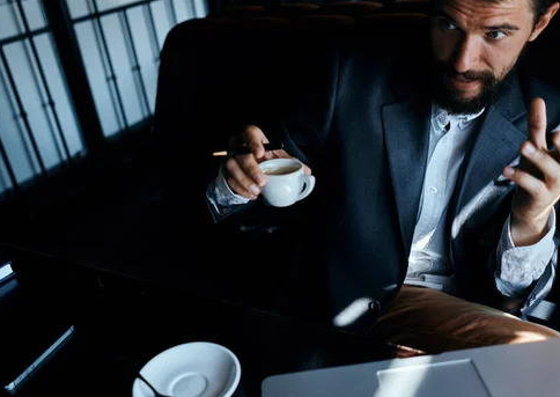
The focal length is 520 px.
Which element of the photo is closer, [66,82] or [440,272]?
[440,272]

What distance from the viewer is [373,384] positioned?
75 centimetres

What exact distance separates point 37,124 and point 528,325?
9.69 feet

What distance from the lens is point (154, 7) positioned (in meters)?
3.87

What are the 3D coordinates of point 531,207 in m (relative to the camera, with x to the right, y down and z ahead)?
(0.50, 0.02, 1.03)

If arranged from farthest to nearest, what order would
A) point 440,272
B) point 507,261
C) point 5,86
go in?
point 5,86
point 440,272
point 507,261

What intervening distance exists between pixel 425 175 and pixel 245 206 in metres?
0.45

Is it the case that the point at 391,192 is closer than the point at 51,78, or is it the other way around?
the point at 391,192

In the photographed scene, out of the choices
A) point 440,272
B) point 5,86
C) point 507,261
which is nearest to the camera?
point 507,261

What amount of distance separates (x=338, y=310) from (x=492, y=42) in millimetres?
731

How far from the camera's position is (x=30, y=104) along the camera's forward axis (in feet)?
10.2

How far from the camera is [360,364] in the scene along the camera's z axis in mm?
787

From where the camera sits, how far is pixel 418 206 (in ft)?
4.20

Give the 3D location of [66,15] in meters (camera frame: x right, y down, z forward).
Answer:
(-1.20, -1.03, 2.95)

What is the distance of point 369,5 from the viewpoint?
1.90 metres

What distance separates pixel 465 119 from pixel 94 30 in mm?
2861

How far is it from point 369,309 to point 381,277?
0.29 ft

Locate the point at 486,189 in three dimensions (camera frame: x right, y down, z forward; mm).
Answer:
(500, -22, 1249)

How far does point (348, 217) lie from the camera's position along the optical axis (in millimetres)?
1284

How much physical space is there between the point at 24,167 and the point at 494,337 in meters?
2.91

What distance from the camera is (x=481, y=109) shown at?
124 cm

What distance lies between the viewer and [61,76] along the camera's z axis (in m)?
3.27

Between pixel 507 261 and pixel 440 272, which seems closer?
pixel 507 261
